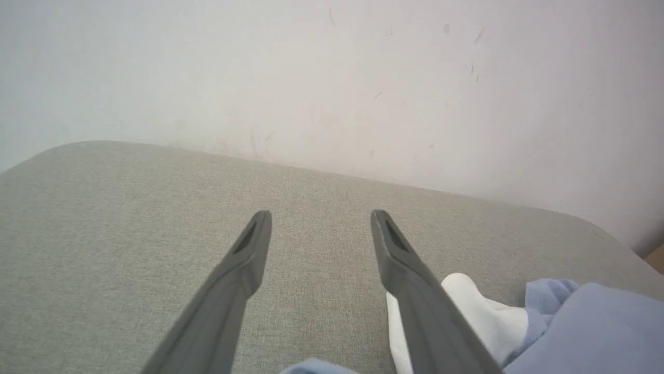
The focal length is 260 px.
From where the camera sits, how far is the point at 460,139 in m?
0.567

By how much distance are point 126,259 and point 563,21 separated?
737mm

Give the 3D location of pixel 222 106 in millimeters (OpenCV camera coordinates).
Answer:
(-214, -152, 509)

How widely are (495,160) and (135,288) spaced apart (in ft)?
2.279

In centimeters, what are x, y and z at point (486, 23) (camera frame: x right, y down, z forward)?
(27.8, -28.2, 43.7)

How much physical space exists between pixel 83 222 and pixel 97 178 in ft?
0.284

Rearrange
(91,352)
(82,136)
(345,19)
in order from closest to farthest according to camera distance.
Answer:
(91,352) < (345,19) < (82,136)

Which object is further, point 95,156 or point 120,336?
point 95,156

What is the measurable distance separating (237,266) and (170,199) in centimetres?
27.6

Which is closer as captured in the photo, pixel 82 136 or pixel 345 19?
pixel 345 19

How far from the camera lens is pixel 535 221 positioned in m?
0.455

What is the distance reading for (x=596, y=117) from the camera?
1.781 ft

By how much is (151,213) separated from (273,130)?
0.312 metres

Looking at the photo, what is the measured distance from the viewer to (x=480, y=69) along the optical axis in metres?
0.481

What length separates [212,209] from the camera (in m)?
0.295

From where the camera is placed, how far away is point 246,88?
0.491 meters

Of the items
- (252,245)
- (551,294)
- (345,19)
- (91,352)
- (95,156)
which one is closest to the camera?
(252,245)

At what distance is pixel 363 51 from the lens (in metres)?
0.461

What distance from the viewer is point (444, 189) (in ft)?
2.116

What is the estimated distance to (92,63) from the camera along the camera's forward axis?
0.451 meters

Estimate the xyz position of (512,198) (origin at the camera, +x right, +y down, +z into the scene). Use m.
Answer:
(0.489, 0.043, 0.671)

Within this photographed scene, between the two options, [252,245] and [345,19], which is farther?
[345,19]

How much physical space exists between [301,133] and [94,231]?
381mm
